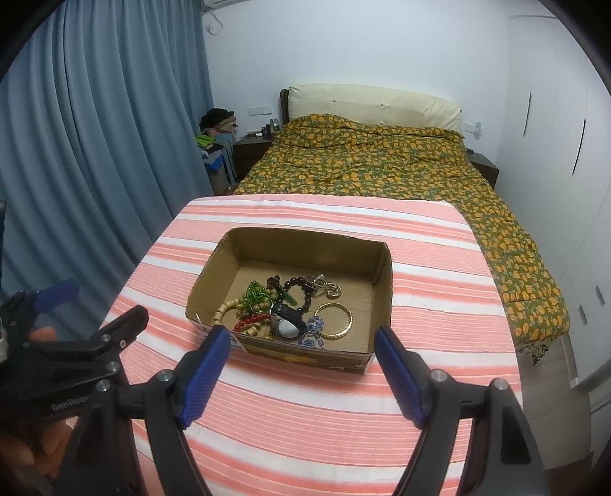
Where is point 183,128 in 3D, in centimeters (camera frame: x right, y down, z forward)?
(-93.2, -108.3, 147.6)

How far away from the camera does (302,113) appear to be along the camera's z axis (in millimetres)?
1815

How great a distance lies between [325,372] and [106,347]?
30.0 cm

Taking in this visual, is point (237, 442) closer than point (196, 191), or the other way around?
point (237, 442)

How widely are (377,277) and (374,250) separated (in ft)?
0.174

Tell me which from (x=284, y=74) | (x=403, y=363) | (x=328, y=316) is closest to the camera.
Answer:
(x=403, y=363)

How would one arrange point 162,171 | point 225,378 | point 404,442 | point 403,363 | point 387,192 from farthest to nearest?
point 162,171, point 387,192, point 225,378, point 404,442, point 403,363

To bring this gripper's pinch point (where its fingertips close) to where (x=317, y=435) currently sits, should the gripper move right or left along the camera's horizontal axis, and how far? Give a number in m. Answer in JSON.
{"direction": "right", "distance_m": 0.023}

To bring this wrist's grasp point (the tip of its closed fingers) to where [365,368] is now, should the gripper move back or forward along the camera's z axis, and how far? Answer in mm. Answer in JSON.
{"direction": "forward", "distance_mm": 168}

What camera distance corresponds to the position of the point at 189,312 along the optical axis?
329mm

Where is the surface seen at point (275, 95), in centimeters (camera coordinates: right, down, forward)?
(-25.3, -167.5, 188.7)

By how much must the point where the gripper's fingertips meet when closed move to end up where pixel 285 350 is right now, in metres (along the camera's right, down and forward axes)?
(-0.022, 0.080, 0.169)

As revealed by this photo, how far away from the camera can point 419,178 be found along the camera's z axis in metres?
1.338

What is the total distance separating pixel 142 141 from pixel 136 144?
0.079 m

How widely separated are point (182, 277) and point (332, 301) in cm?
33.0

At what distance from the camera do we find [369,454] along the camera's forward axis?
229mm

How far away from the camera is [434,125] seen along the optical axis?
1.611 meters

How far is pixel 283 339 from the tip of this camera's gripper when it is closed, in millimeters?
251

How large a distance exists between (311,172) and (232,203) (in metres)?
0.891

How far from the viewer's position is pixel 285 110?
1.924 meters

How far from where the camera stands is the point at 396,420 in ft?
0.846

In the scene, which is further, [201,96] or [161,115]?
[201,96]

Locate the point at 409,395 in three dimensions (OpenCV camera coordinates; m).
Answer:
(0.043, 0.052, 0.075)

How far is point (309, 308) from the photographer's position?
1.316 feet

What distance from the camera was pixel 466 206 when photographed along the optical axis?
108.2 cm

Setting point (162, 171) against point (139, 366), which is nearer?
point (139, 366)

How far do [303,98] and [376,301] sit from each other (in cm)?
206.1
